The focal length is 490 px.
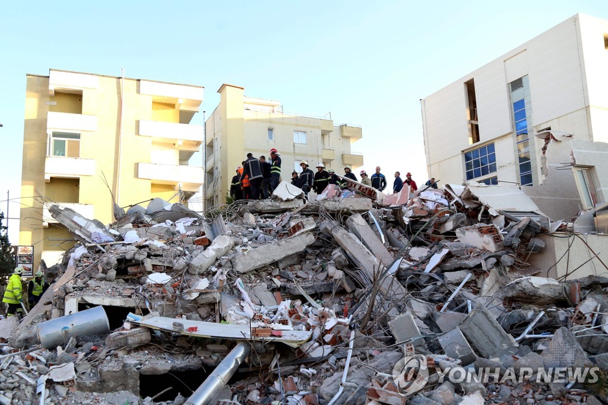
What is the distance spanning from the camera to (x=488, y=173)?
22797 mm

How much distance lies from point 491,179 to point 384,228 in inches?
597

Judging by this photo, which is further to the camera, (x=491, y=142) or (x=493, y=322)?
(x=491, y=142)

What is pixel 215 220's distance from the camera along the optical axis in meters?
9.48

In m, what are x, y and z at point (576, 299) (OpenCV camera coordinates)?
(3.69, 1.31, 6.56)

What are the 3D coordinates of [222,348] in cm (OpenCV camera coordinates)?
(-103, 185, 616)

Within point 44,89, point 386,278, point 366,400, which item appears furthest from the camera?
point 44,89

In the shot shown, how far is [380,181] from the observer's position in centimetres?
1390

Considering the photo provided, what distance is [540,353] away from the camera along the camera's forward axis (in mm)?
5445

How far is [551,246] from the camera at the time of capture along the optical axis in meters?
7.94

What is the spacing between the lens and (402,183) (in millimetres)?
13992

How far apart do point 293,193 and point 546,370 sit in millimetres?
6432

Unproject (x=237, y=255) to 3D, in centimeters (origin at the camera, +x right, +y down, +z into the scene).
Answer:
(-108, 86, 795)

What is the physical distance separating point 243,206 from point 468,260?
4.95 metres

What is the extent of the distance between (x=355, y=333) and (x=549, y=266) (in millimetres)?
3785

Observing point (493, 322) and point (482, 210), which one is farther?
point (482, 210)

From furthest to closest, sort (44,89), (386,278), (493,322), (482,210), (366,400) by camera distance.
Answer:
(44,89), (482,210), (386,278), (493,322), (366,400)

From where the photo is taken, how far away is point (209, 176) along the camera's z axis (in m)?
28.2

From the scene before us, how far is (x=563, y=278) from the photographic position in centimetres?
769

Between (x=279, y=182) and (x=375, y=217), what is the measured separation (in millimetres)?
3370

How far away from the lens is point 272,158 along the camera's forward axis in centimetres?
1189

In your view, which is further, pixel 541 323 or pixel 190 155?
pixel 190 155

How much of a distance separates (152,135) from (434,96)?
14828 mm
